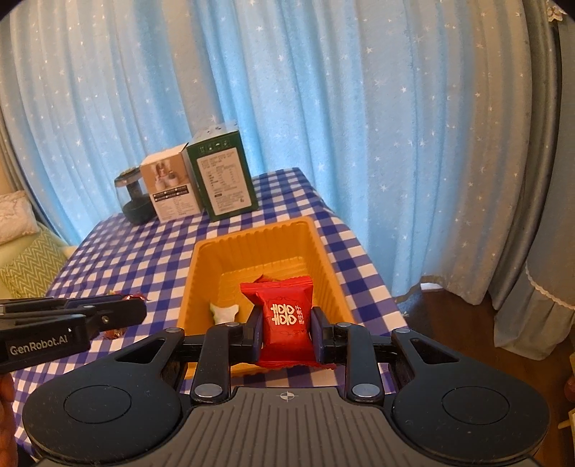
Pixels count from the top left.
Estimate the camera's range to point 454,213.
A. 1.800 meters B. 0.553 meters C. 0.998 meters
C

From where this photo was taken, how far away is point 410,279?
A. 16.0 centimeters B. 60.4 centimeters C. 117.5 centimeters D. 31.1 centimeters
C

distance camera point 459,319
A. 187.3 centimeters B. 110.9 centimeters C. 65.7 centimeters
B

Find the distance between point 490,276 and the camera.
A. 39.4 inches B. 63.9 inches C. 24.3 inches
A

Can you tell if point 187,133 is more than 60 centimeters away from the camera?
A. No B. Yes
B

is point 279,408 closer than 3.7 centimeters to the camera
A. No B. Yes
A

